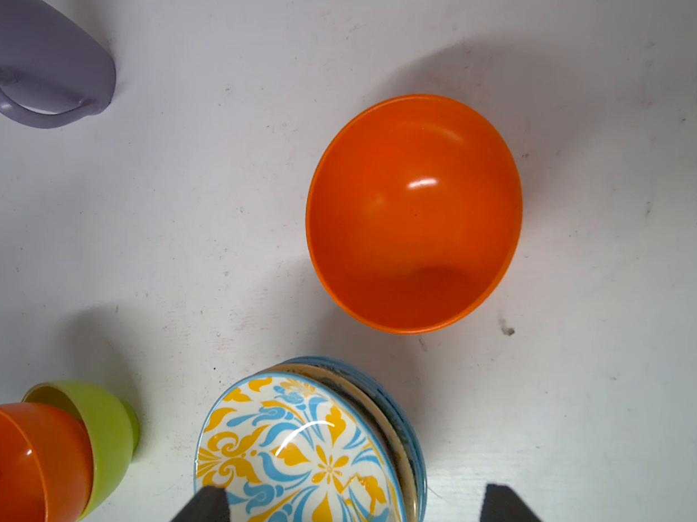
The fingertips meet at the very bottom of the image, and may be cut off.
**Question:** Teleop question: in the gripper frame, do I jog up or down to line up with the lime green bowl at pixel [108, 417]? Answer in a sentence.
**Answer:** To aim directly at the lime green bowl at pixel [108, 417], the end effector must shift, in its own frame, down.

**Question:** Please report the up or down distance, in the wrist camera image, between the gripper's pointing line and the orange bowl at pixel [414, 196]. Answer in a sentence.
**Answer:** The TCP, moving up or down in the tool frame to center on the orange bowl at pixel [414, 196], needs to go 3.3 centimeters up.

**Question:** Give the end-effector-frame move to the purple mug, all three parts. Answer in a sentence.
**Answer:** The displacement from the fingertips to the purple mug in the end-effector frame is 24.8 centimeters left, 11.3 centimeters up and 24.3 centimeters forward.

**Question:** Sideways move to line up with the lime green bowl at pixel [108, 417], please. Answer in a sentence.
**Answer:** The left/right displacement of the lime green bowl at pixel [108, 417] relative to the tool tip is 20.5 centimeters left.

